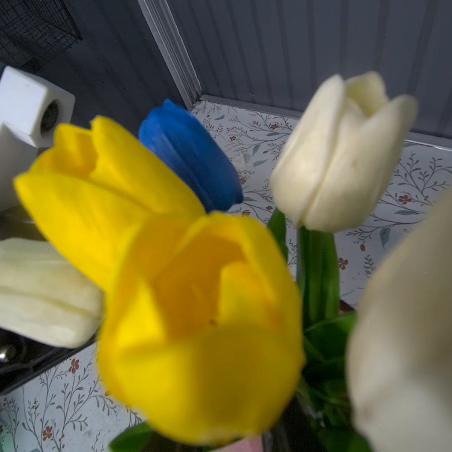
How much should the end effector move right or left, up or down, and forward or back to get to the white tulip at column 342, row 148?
right by 3.0 centimetres, up by 7.3 centimetres and forward by 1.0 centimetres
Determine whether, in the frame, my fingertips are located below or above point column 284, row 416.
above
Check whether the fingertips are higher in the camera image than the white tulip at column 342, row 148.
no
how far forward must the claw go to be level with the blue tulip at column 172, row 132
2.3 centimetres
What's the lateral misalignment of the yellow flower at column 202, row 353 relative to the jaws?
left by 0.7 centimetres
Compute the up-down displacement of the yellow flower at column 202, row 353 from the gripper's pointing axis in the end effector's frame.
up by 4.1 centimetres
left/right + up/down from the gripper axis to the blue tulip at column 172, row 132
left by 2.1 centimetres and up by 7.5 centimetres
